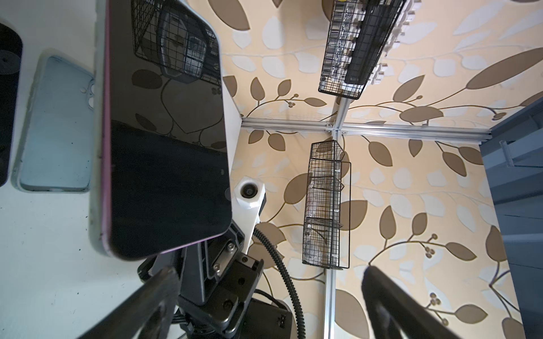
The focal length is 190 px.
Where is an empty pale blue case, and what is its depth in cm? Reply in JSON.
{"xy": [56, 126], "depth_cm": 22.6}
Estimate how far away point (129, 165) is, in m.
0.085
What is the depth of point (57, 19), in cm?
22.1
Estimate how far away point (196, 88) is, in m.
0.123
